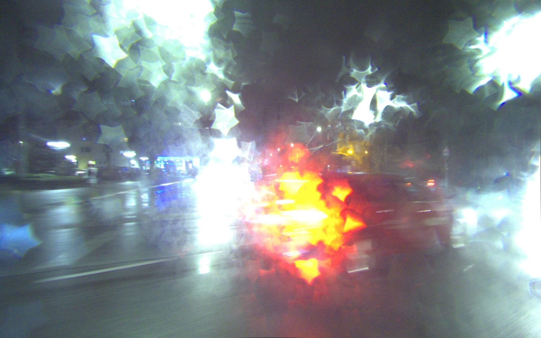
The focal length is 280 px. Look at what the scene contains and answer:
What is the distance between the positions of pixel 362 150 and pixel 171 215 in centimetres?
2405

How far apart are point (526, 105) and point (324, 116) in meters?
41.2

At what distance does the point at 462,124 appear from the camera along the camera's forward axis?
2979 centimetres

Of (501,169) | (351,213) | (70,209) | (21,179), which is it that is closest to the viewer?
(351,213)

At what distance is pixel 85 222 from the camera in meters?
8.25

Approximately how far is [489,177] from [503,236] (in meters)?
37.4

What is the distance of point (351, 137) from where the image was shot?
97.1ft

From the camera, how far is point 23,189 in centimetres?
1865

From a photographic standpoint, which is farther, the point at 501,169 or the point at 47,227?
the point at 501,169

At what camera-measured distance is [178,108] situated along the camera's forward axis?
54029mm

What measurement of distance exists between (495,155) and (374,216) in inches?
1765

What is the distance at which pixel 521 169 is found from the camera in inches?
1828

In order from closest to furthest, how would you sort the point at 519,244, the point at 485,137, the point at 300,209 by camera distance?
the point at 300,209, the point at 519,244, the point at 485,137

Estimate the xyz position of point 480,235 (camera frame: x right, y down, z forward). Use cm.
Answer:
(481, 143, 641)

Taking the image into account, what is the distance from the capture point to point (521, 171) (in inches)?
1819

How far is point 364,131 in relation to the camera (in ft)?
95.6

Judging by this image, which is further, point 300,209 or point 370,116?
point 370,116

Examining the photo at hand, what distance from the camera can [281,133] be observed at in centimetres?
603

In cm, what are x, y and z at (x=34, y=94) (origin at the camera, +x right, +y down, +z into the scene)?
(-4302, -1333, 5017)

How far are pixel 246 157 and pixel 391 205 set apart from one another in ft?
63.4

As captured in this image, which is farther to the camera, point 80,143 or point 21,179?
point 80,143

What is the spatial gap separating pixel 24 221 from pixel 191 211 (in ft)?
16.4

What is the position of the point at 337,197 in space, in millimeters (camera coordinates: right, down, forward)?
(906, 347, 3873)
